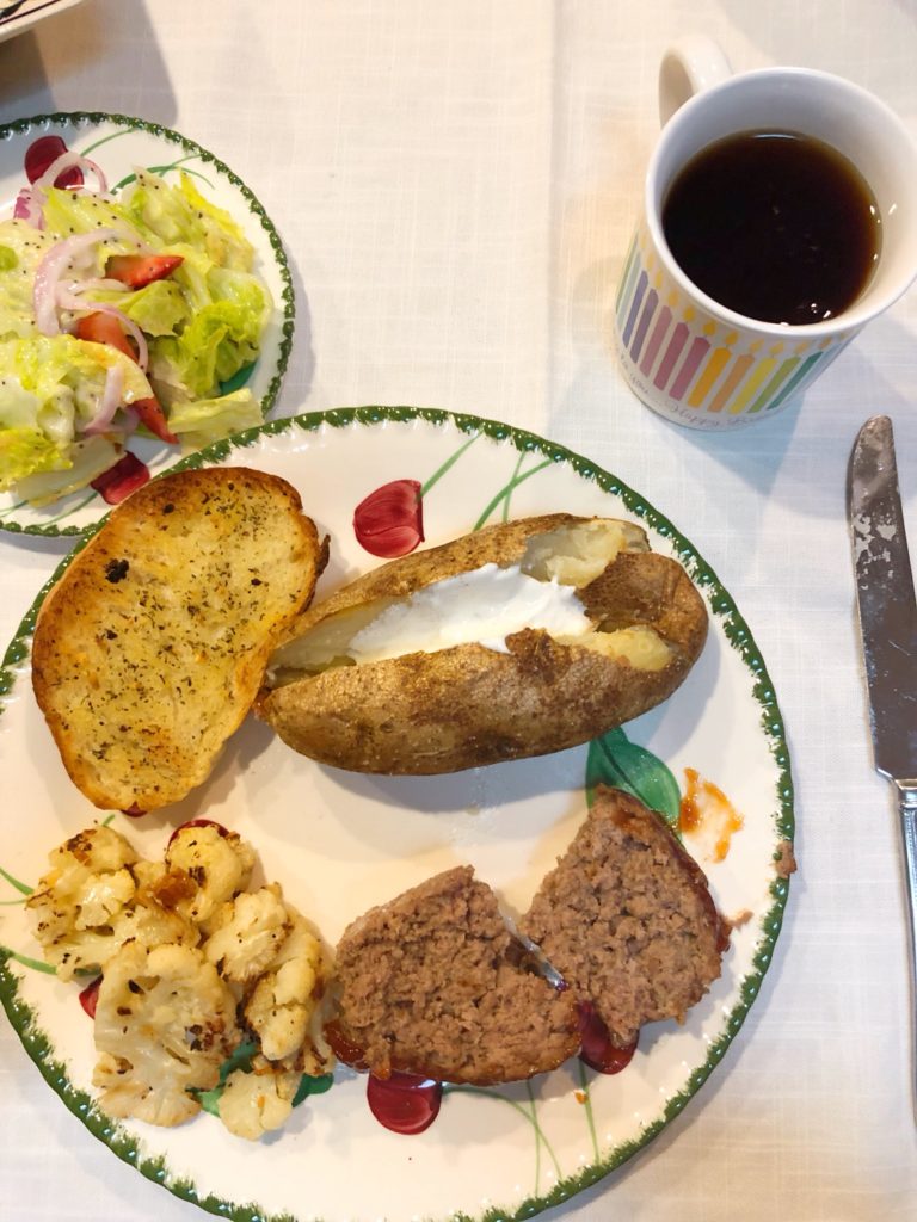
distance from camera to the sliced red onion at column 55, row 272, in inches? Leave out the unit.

17.2

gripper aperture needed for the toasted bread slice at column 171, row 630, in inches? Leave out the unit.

3.0

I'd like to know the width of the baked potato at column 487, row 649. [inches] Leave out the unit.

2.8

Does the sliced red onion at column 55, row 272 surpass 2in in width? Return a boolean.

false

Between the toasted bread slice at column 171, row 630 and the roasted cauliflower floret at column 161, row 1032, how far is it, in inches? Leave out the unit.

5.1

